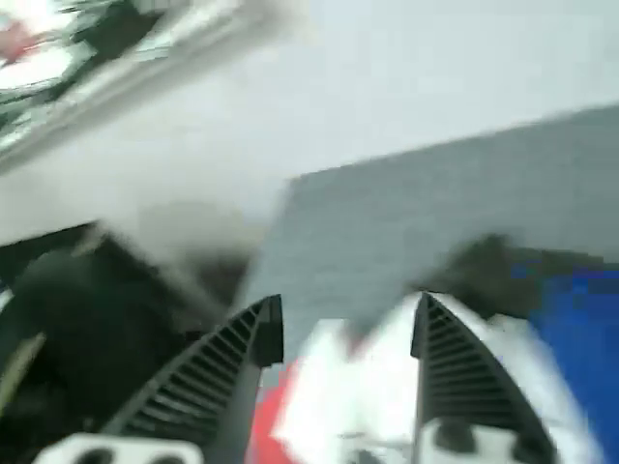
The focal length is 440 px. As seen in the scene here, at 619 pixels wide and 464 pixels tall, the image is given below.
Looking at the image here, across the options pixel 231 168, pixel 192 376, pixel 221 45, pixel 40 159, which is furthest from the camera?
pixel 40 159

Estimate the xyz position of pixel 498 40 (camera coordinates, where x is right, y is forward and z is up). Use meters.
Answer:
(0.178, 0.409, 0.180)

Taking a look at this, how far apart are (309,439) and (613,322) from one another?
0.773ft

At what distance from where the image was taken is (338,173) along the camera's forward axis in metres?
0.596

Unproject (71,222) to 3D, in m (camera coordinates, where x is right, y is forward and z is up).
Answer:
(-0.546, 1.014, 0.023)

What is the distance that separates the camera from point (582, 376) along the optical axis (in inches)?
12.16

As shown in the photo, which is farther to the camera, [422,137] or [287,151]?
[287,151]

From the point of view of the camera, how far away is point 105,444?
0.233ft

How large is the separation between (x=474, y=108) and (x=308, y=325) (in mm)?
298

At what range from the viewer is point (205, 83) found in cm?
55.9

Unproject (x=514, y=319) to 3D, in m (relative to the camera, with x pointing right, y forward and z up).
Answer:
(0.168, 0.357, -0.070)

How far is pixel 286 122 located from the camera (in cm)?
57.9

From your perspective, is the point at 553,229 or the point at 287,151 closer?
the point at 553,229

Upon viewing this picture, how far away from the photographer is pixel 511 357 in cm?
32.6

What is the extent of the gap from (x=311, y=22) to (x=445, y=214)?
0.241 m

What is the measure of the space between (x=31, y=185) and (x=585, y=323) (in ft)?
3.255

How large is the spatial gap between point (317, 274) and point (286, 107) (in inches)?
8.50

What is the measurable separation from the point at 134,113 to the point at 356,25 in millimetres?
369

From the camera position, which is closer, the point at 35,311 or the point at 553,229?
the point at 553,229

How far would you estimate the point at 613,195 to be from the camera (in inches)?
14.79

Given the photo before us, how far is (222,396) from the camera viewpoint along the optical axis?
0.091 m

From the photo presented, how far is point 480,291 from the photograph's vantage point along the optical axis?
37.7 cm

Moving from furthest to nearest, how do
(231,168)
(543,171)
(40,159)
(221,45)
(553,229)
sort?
(40,159), (231,168), (221,45), (543,171), (553,229)
